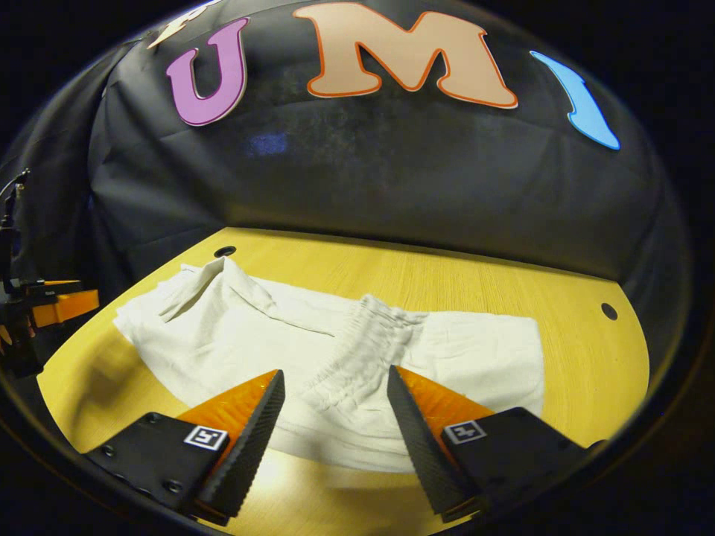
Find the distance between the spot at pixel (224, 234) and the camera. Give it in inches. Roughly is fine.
about 11 inches
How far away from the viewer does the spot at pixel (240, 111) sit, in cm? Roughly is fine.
about 16 centimetres
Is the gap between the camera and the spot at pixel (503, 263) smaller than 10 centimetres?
no
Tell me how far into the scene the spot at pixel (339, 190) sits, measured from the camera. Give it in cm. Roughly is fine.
about 21 centimetres
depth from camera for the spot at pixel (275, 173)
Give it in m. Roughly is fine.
about 0.21 metres
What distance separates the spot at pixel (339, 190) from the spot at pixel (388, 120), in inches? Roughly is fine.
about 3 inches
